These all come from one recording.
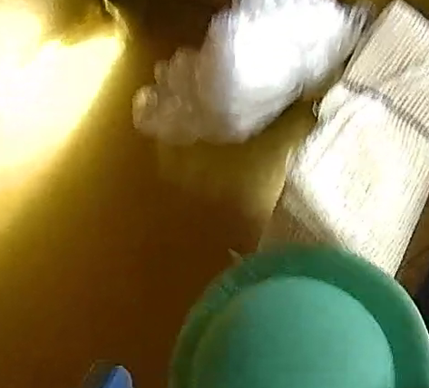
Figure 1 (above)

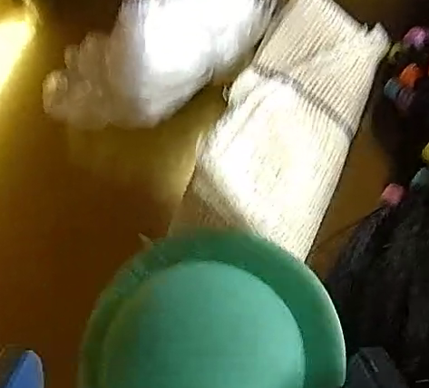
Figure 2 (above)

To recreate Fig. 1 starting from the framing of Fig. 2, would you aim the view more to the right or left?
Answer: left
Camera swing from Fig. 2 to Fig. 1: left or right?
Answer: left
